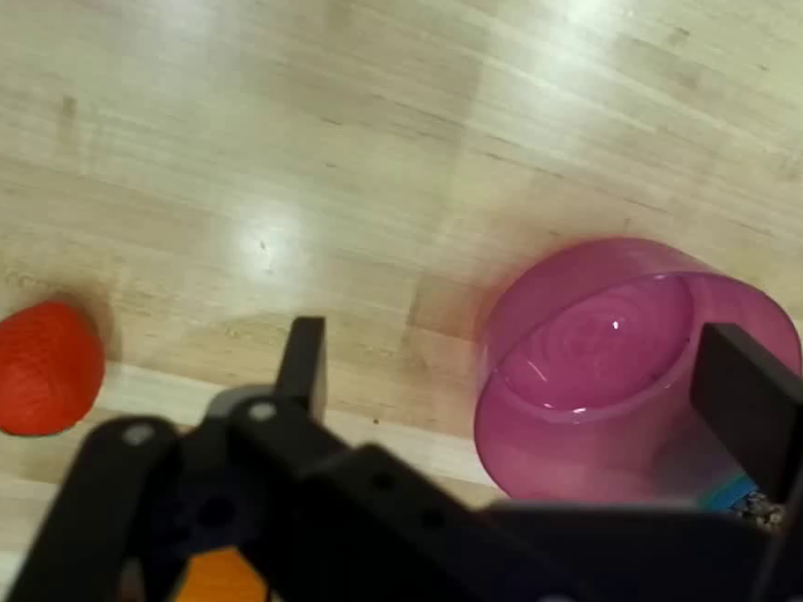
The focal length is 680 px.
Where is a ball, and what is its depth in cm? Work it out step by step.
Pixel: (35, 369)
Opposite edges: (8, 316), (65, 430)
Apparent size = √((65 − 8)² + (430 − 316)²) = 127 px
Real size ≈ 4.4 cm
Distance from the camera = focal length × real size / apparent size = 680 × 4.4 / 127 = 23.6 cm
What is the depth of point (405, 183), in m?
0.240
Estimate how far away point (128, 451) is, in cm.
10.0
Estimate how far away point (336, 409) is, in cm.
29.5
